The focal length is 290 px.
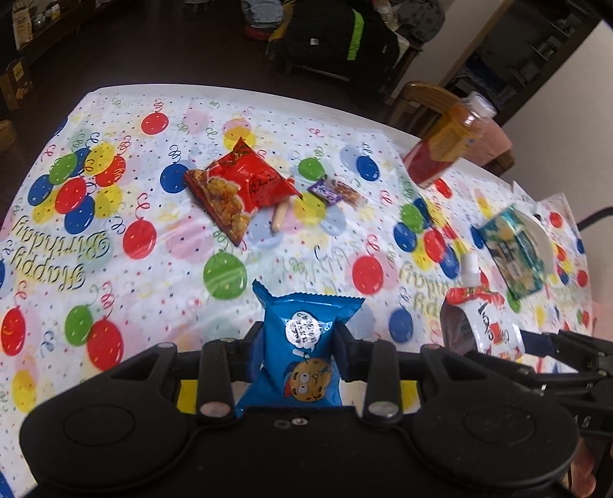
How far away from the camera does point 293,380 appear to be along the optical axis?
0.14 m

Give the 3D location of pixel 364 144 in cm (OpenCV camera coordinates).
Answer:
(10.5, -19.1, 43.6)

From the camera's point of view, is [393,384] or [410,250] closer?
[393,384]

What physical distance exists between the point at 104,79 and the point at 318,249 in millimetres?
1912

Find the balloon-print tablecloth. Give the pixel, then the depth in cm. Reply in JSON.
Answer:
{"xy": [115, 238], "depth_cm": 25.9}

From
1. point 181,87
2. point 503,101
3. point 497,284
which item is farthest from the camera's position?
point 503,101

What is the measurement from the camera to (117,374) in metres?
0.07

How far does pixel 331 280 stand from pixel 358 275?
0.04m

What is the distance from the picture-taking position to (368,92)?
162.2 centimetres

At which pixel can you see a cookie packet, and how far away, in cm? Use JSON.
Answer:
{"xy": [303, 353], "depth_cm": 14.0}

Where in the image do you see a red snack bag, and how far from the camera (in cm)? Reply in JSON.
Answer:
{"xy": [238, 192], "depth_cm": 27.3}

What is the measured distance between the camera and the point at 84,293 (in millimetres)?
226

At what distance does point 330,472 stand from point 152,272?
26.8 centimetres

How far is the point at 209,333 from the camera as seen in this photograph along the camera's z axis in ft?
0.84

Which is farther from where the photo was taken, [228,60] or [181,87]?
[228,60]

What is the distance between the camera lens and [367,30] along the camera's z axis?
124.1cm

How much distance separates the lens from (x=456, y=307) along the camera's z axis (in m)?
0.18

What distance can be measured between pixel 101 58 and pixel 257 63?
119.1 centimetres

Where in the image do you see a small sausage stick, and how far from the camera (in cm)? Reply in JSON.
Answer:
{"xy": [278, 218], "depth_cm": 32.0}

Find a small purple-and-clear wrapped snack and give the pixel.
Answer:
(340,189)

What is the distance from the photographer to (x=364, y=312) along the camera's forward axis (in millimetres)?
316

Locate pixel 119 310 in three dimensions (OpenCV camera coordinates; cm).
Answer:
(-17.6, 4.9, 23.4)
